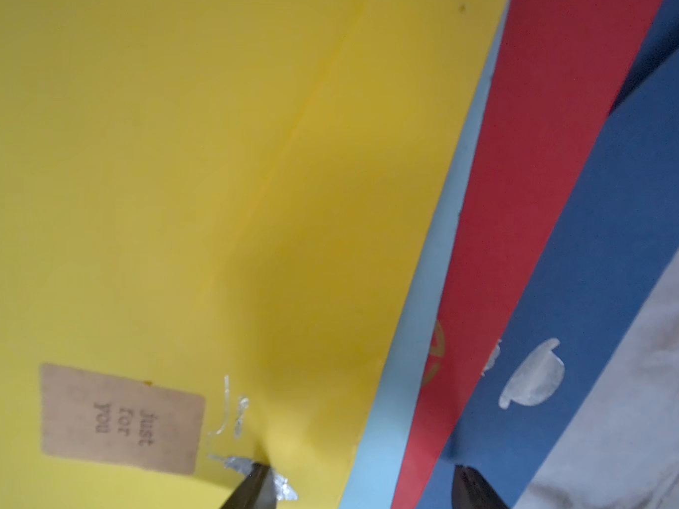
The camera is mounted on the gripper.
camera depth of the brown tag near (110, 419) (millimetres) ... 90
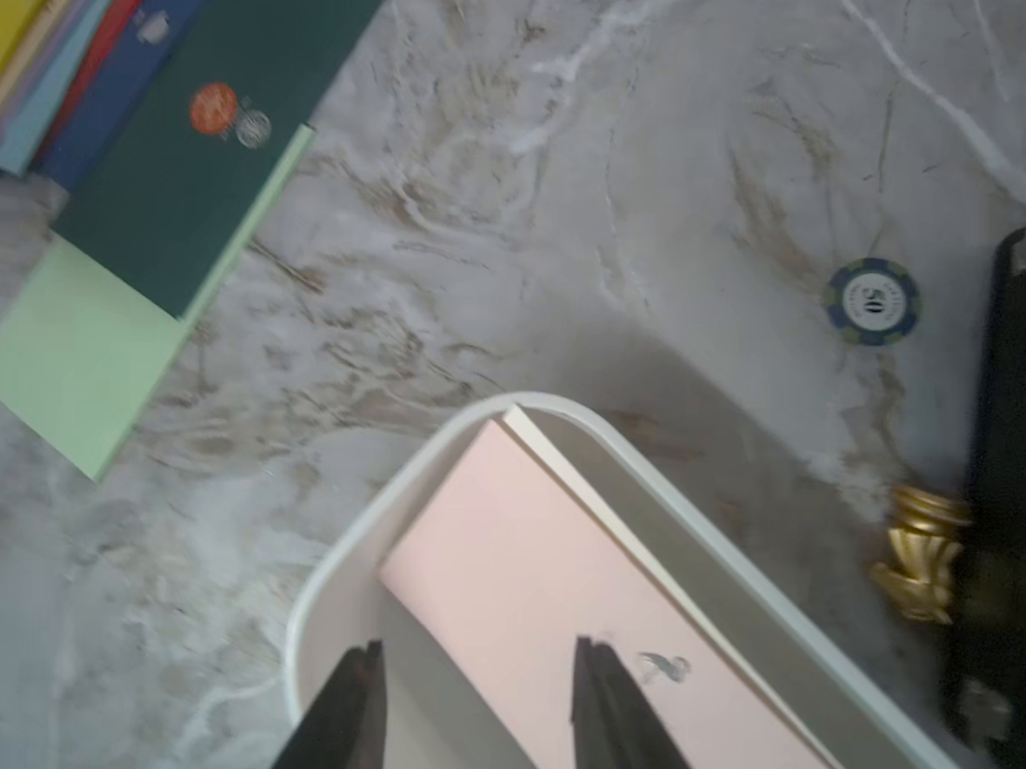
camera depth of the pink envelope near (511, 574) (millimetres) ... 228
